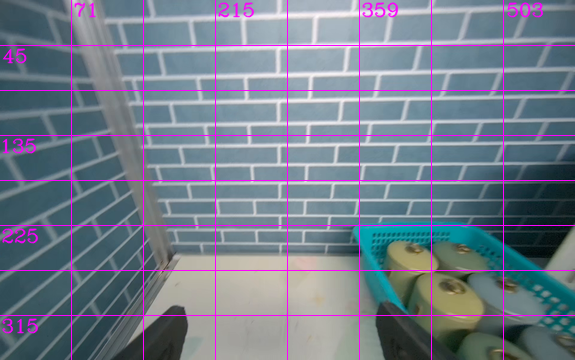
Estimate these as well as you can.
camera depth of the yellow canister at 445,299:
0.291 meters.
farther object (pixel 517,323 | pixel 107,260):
Pixel 107,260.
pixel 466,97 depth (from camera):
0.380 meters.
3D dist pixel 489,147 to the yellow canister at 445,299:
0.326 meters.
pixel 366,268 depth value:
0.398 meters.
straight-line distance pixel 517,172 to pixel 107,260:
0.866 meters.
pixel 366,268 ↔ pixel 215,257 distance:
0.354 meters.
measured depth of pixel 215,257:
0.509 meters.
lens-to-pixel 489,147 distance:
0.415 meters.
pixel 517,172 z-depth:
0.433 meters.
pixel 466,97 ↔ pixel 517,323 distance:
0.352 meters.
